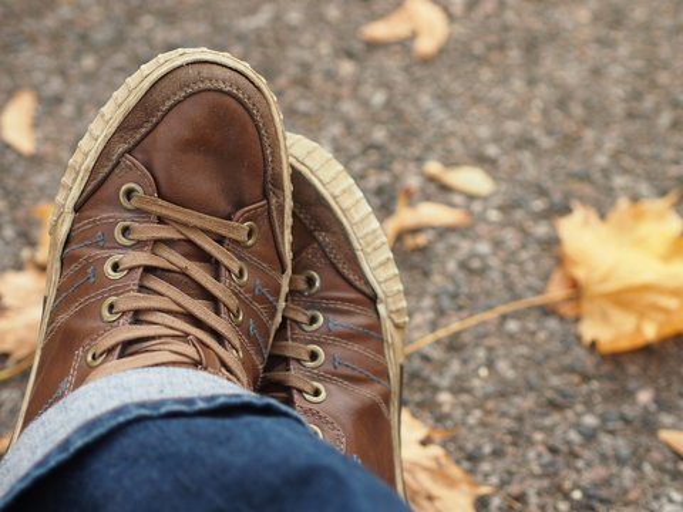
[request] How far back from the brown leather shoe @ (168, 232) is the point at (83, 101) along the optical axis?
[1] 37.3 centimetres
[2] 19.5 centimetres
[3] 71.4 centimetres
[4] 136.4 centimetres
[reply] 2
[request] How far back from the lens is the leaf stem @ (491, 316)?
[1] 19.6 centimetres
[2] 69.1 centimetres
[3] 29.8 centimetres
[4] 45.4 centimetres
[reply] 2
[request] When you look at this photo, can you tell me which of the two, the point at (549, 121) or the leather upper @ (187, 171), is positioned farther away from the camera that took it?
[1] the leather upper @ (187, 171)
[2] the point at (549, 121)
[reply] 2
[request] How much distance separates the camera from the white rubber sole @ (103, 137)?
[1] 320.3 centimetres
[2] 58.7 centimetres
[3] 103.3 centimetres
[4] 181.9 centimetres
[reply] 2
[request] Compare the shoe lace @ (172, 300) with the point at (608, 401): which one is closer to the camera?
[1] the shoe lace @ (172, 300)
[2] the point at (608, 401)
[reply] 1
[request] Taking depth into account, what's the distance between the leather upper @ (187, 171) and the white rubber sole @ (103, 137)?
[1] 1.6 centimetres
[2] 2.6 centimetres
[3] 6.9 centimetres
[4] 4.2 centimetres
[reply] 4
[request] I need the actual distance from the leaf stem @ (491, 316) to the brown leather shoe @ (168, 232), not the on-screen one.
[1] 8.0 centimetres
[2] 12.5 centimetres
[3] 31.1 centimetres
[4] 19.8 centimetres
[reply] 4
